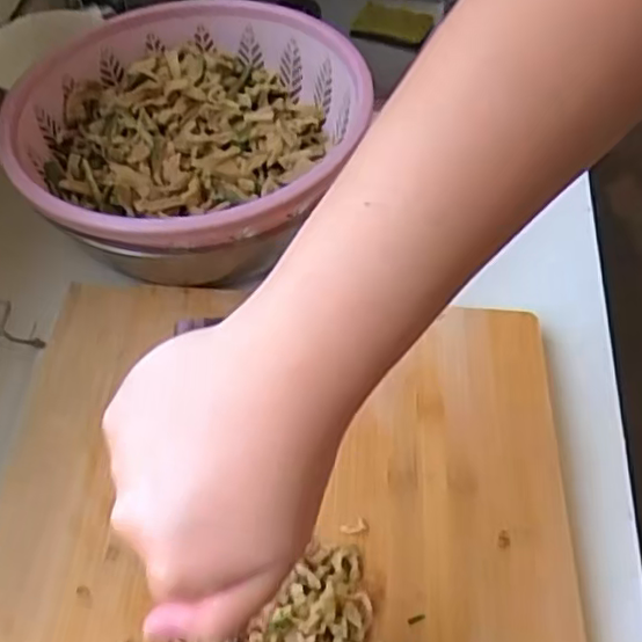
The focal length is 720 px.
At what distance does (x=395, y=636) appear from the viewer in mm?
417

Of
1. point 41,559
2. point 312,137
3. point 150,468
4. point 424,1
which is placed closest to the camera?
point 150,468

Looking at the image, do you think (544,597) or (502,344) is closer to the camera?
(544,597)

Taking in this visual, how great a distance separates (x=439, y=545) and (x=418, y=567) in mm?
20

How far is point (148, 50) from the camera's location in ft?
2.12

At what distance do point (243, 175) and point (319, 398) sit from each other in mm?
382

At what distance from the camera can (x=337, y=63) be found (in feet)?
1.96

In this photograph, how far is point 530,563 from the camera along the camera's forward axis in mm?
455

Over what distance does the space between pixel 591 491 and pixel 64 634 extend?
35.1cm

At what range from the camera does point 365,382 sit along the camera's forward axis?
0.25m

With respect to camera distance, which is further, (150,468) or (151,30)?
(151,30)

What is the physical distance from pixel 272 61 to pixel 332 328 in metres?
0.47

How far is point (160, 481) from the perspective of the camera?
24.1 cm

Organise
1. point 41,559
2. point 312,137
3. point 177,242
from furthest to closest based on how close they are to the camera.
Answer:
point 312,137 > point 177,242 > point 41,559

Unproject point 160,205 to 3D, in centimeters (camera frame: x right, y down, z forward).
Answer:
(-12.9, -9.3, 57.3)

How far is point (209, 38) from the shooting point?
2.143ft

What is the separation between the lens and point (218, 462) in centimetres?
23.9

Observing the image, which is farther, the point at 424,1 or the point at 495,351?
the point at 424,1

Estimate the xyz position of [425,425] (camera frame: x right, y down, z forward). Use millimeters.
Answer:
(73, 73, 506)

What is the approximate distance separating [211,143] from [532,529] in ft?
1.31

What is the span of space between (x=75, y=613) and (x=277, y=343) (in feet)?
0.89

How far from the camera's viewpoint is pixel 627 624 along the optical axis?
0.45 m

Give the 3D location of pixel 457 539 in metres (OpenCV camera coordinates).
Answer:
(0.086, 0.138, 0.457)
